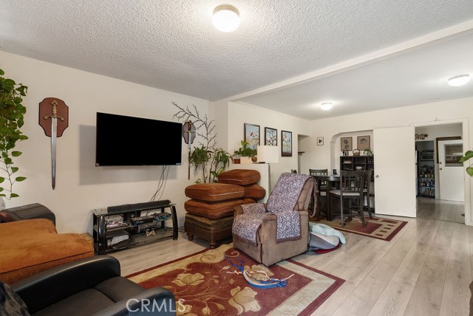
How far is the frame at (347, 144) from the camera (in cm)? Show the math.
Endpoints: (346, 137), (346, 151)
Real size ≈ 41.1 cm
Size in the image = 151 - 137 = 14 px
Focal length ≈ 210 px
Distance = focal length · real size / size in the image = 210 · 41.1 / 14 = 616.5 cm
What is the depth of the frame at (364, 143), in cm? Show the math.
Endpoints: (363, 135), (363, 150)
Real size ≈ 40.3 cm
Size in the image = 150 - 135 = 15 px
Distance = focal length · real size / size in the image = 210 · 40.3 / 15 = 564.2 cm
